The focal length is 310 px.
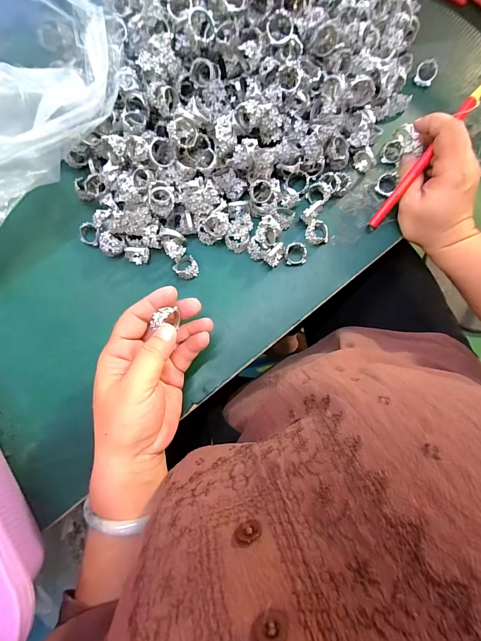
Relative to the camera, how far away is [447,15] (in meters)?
0.380

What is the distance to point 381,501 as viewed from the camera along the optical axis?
12.8 cm

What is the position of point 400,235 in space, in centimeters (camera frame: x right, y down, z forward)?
(16.6, -8.8, 32.5)

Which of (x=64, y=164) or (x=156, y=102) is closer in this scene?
(x=156, y=102)

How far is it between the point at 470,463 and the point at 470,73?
1.492 feet

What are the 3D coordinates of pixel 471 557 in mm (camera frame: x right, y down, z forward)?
(79, 81, 106)

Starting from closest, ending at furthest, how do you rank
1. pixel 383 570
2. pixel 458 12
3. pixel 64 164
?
pixel 383 570, pixel 64 164, pixel 458 12

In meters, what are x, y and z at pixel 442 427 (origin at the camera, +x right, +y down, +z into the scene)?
(0.090, 0.048, 0.139)

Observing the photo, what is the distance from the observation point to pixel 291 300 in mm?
312

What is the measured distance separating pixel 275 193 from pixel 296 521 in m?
0.275

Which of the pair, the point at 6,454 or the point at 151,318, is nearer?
the point at 151,318

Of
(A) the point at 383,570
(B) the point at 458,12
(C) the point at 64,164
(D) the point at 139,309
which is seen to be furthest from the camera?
(B) the point at 458,12

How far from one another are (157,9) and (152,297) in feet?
0.821

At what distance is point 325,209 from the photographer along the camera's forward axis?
0.327m

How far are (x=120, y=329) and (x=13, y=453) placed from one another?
0.164 m

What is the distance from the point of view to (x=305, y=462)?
0.527 feet

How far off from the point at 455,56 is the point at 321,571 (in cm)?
53.2

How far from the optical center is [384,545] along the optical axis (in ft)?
0.396

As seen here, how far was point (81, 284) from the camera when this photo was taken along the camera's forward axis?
0.314 metres

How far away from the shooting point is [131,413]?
210 mm

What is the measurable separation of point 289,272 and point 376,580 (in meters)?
0.249

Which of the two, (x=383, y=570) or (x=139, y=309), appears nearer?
(x=383, y=570)

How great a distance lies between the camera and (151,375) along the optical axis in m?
0.219
